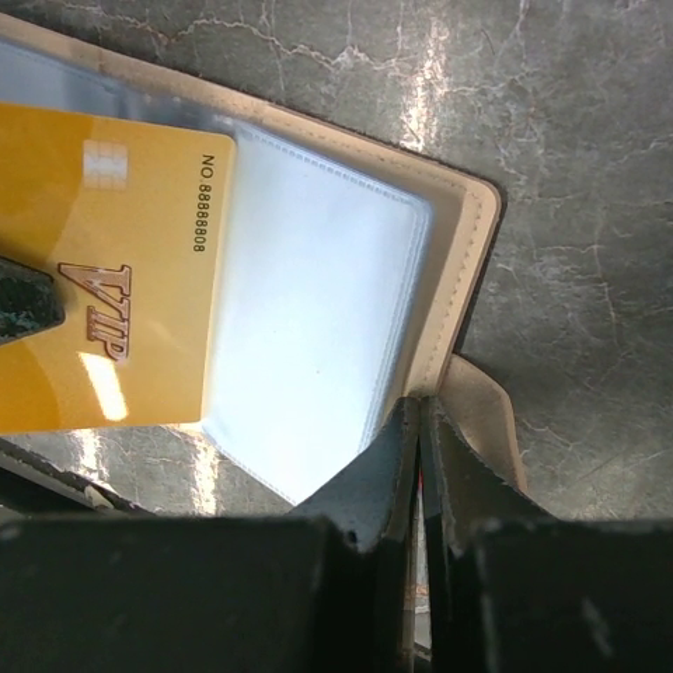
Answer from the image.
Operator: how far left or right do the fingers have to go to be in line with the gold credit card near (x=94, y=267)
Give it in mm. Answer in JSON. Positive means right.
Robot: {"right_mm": -77}
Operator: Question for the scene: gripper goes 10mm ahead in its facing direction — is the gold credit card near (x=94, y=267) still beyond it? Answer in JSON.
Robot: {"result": true}
